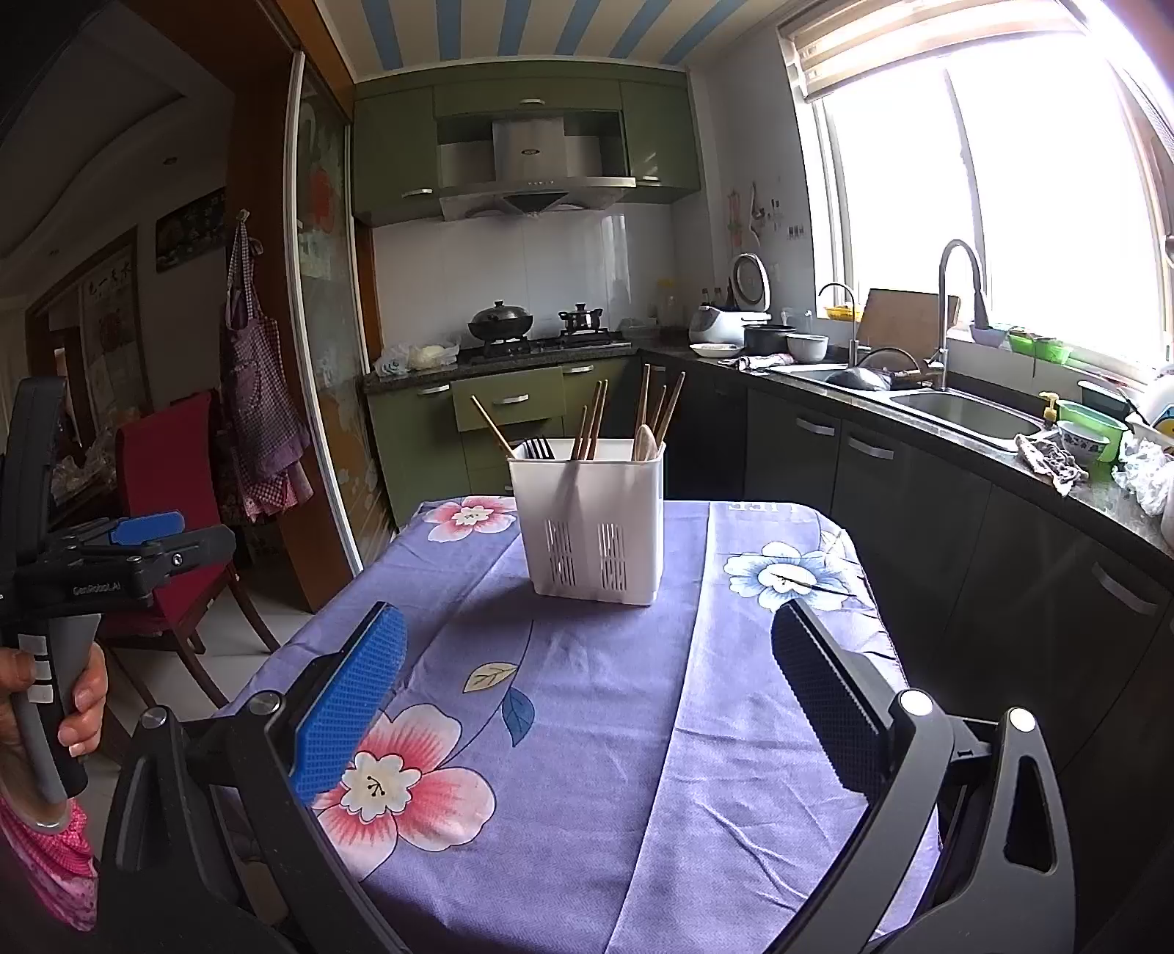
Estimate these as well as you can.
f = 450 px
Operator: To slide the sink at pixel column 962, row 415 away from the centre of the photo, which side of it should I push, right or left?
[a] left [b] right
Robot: [a]
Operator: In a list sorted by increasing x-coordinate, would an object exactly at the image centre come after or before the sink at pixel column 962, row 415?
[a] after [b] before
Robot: [b]
